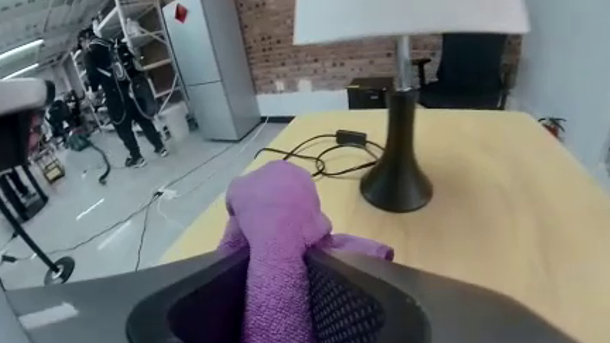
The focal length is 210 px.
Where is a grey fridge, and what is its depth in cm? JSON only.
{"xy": [202, 21], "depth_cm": 167.8}
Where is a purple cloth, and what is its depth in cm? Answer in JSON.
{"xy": [278, 219], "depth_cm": 10.2}
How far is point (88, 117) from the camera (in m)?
4.576
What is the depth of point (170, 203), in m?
1.503
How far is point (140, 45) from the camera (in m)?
2.914
